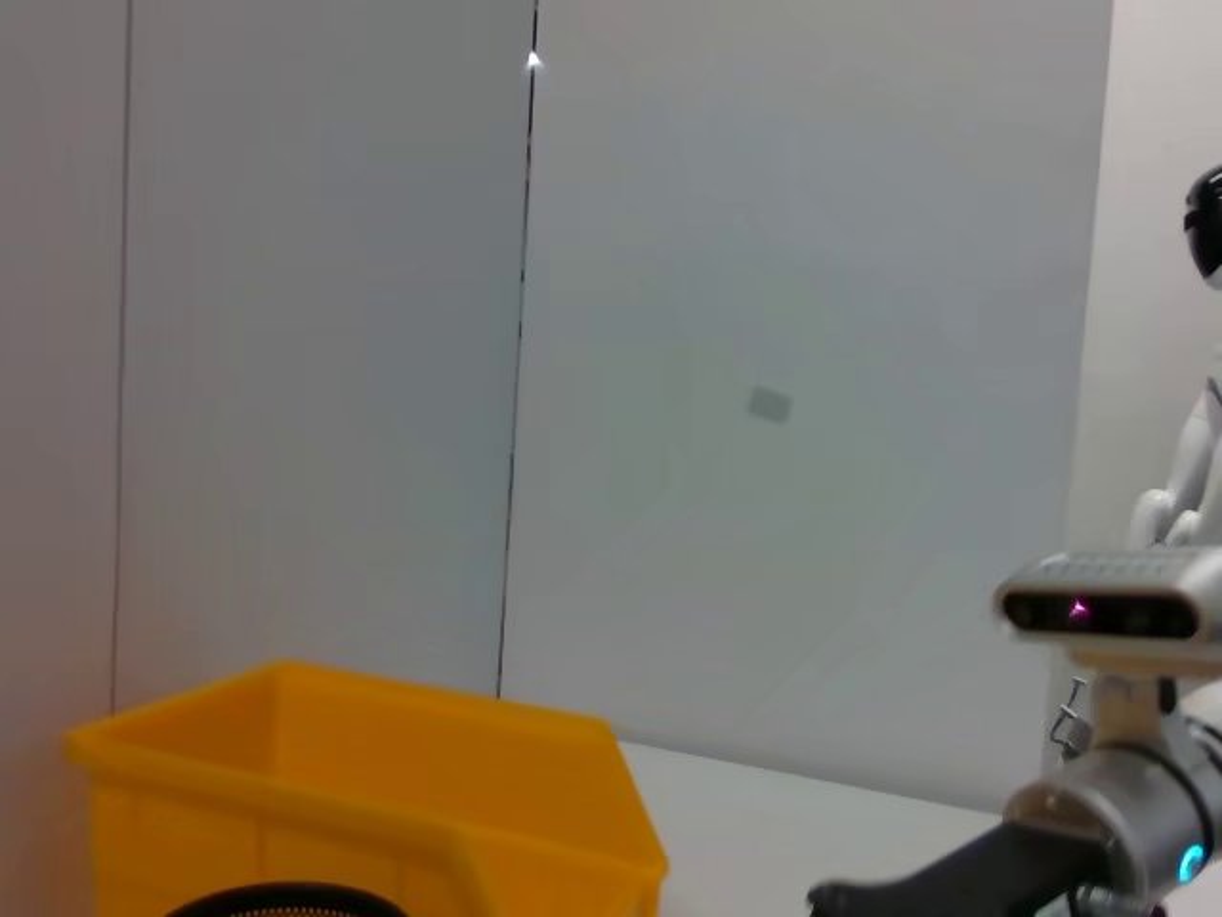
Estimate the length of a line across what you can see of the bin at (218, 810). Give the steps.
Actual span ≈ 22.7 cm
Edges: (92, 789), (634, 789)
Span in the image = 634 - 92 = 542 px
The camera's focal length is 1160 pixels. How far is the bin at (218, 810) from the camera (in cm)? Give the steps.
Distance from the camera = focal length × actual span / span in the image = 1160 × 22.7 / 542 = 48.6 cm
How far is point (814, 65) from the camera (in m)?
0.816
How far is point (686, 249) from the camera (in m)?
0.854
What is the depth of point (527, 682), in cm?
91.3
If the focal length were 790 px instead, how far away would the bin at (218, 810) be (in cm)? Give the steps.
Distance from the camera = focal length × actual span / span in the image = 790 × 22.7 / 542 = 33.1 cm
